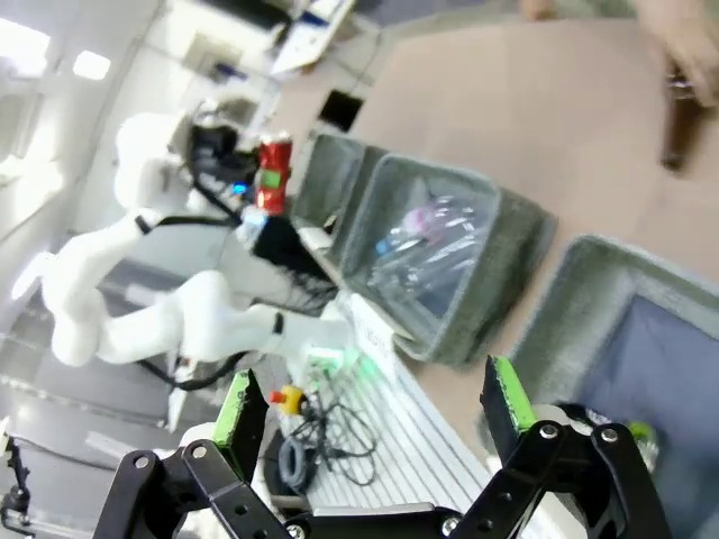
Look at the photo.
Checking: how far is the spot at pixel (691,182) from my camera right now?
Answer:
Around 0.306 metres
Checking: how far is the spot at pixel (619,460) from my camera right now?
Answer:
Around 0.079 metres
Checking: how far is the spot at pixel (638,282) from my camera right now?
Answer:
Around 0.326 metres
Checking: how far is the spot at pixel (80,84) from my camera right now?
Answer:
Around 3.055 metres
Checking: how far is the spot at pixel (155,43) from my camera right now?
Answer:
Around 4.279 metres
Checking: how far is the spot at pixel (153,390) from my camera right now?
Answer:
Around 3.702 metres
